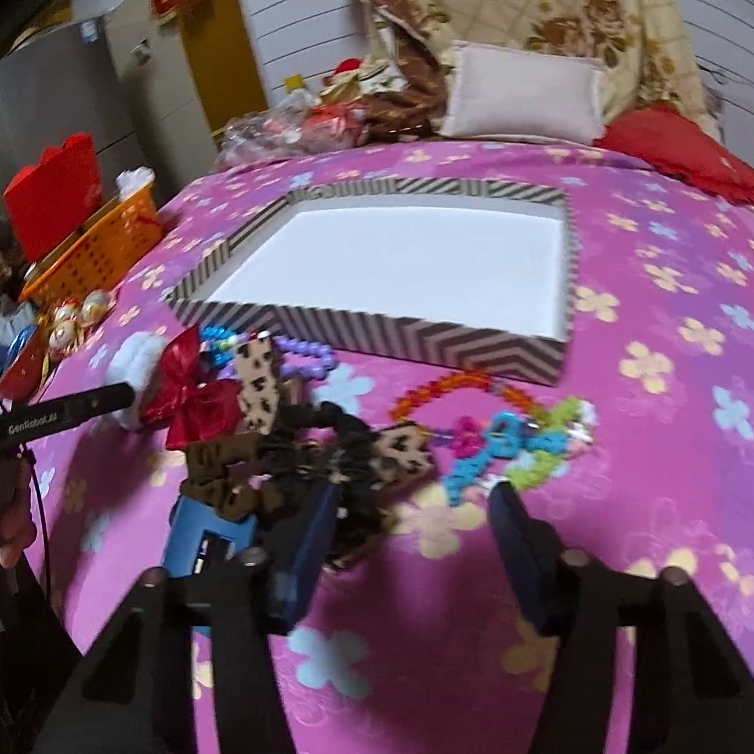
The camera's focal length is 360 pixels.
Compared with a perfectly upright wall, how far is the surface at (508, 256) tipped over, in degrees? About 90 degrees.
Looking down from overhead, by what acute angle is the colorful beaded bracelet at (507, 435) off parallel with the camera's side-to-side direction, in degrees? About 15 degrees.
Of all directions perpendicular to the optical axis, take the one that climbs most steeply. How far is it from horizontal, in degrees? About 42 degrees.
